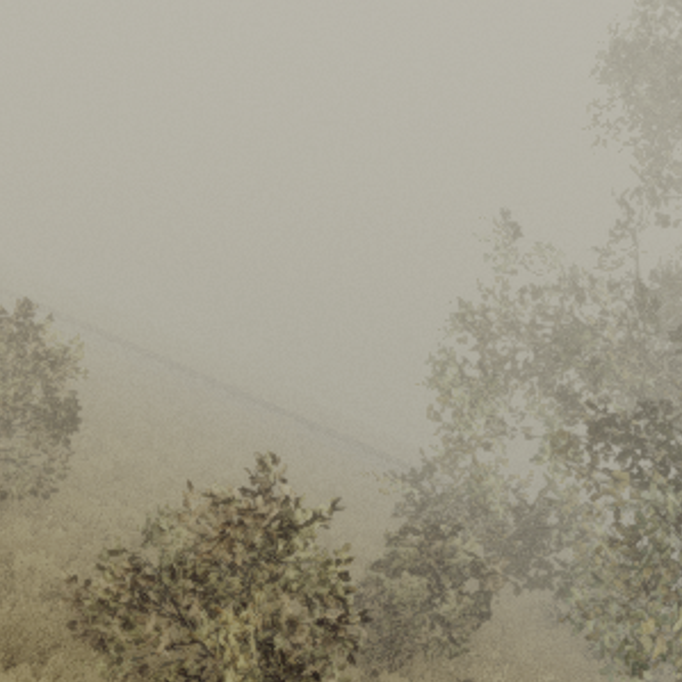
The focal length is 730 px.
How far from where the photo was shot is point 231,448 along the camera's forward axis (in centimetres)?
2523

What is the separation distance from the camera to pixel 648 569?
8371 mm

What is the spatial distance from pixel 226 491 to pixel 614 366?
8700mm

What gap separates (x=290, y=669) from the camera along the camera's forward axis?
25.4ft

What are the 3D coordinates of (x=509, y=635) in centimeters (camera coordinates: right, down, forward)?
(386, 659, 1659)

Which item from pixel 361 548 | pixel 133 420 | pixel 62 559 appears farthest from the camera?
pixel 133 420

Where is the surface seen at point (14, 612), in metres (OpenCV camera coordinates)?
(-3.64, 3.05, 8.78)

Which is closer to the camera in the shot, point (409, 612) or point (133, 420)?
point (409, 612)

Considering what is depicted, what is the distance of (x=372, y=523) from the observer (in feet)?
74.8

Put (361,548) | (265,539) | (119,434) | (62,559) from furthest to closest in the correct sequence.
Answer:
(119,434)
(361,548)
(62,559)
(265,539)

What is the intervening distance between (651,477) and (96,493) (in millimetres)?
10514

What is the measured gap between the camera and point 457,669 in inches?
558

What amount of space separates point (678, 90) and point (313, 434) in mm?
26274

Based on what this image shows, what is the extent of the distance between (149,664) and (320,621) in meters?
2.85

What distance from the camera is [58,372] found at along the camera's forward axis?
1311cm

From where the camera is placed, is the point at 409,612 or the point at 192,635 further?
the point at 409,612

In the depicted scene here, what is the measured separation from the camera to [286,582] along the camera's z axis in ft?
26.1

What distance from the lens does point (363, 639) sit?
12469 mm

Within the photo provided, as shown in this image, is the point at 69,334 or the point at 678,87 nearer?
the point at 678,87
